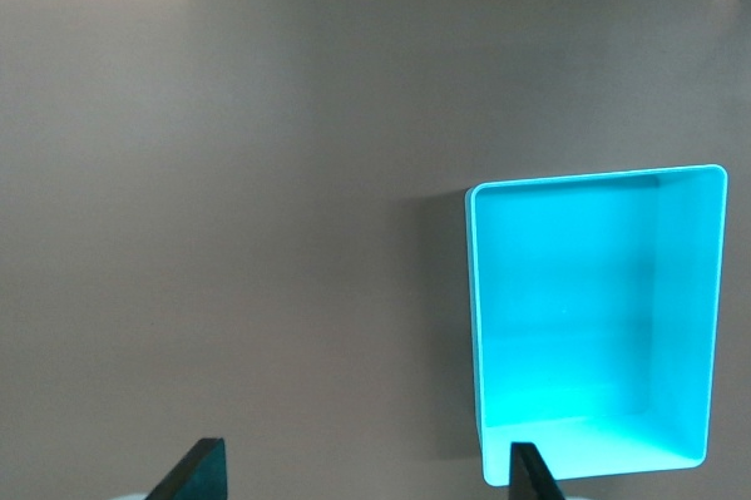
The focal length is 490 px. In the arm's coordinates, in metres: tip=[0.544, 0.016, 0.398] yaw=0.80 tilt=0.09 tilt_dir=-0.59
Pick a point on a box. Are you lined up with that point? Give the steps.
Box: pixel (594, 268)
Where the gripper would land: (385, 264)
Gap right in the image ≈ 0.230 m
Gap up in the image ≈ -0.011 m
Image right, in the arm's axes = (cos(yaw), sin(yaw)) = (cos(0.80), sin(0.80)) = (0.697, 0.717)
Image up, in the arm's axes = (-sin(yaw), cos(yaw)) = (-0.717, 0.697)
Move = gap right × image right + gap up × image up = 0.230 × (0.697, 0.717) + (-0.011) × (-0.717, 0.697) = (0.168, 0.157) m
New position = tip + move = (0.544, 0.016) + (0.168, 0.157) = (0.712, 0.173) m
Length of the move = √(0.168² + 0.157²) = 0.230 m
Lined up (within 0.02 m)? 0.230 ≥ 0.02, so no
